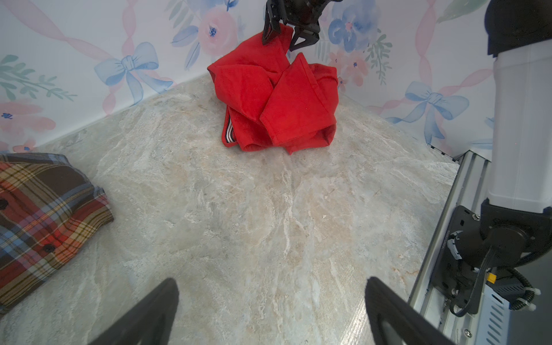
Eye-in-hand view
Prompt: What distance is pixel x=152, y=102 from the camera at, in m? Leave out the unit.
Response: 0.511

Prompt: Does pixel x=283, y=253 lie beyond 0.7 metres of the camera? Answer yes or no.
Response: no

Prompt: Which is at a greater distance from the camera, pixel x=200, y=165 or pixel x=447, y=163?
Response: pixel x=447, y=163

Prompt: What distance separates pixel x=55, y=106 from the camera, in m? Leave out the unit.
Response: 0.414

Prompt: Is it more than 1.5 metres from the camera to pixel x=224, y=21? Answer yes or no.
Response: no

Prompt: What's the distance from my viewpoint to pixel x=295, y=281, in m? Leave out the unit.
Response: 0.321

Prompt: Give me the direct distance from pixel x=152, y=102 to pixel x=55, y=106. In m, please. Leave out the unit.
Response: 0.181

